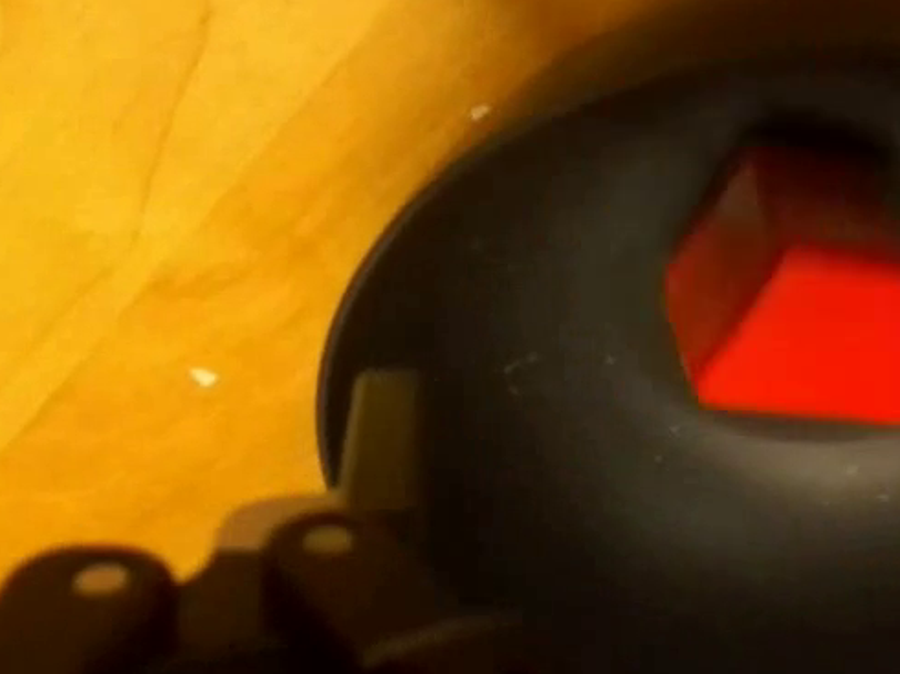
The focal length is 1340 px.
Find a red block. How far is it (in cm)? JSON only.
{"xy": [794, 270], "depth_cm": 21.4}
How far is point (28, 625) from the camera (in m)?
0.10
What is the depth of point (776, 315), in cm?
21.8
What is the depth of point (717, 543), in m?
0.30
